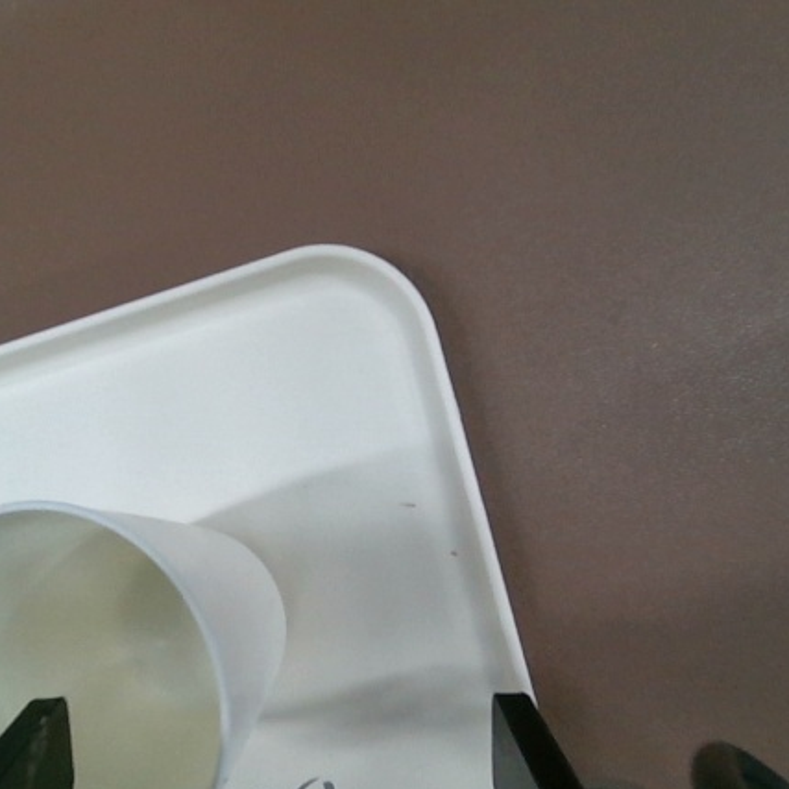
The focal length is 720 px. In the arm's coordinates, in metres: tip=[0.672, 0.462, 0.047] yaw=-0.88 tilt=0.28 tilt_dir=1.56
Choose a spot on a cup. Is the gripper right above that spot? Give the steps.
Cup: at (148, 619)
Going straight down, the gripper lands at: (321, 661)
Error right in the image ~ -0.052 m
Error up in the image ~ 0.011 m
Image right, in the arm's axes = (cos(yaw), sin(yaw)) = (cos(-0.88), sin(-0.88)) = (0.637, -0.771)
Image up, in the arm's axes = (-sin(yaw), cos(yaw)) = (0.771, 0.637)
Move = error right * image right + error up * image up = -0.052 * (0.637, -0.771) + 0.011 * (0.771, 0.637) = (-0.025, 0.047) m
Goal = tip + move = (0.672, 0.462) + (-0.025, 0.047) = (0.647, 0.509) m
Distance to move = sqrt((-0.025)**2 + 0.047**2) = 0.053 m
Lined up (within 0.02 m)? 0.053 >= 0.02, so no
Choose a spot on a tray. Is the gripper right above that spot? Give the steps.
Tray: at (263, 401)
Going straight down, the gripper lands at: (321, 661)
Error right in the image ~ -0.016 m
Error up in the image ~ 0.076 m
Image right, in the arm's axes = (cos(yaw), sin(yaw)) = (cos(-0.88), sin(-0.88)) = (0.637, -0.771)
Image up, in the arm's axes = (-sin(yaw), cos(yaw)) = (0.771, 0.637)
Move = error right * image right + error up * image up = -0.016 * (0.637, -0.771) + 0.076 * (0.771, 0.637) = (0.048, 0.061) m
Goal = tip + move = (0.672, 0.462) + (0.048, 0.061) = (0.720, 0.523) m
Distance to move = sqrt(0.048**2 + 0.061**2) = 0.078 m
Lined up (within 0.02 m)? 0.078 >= 0.02, so no
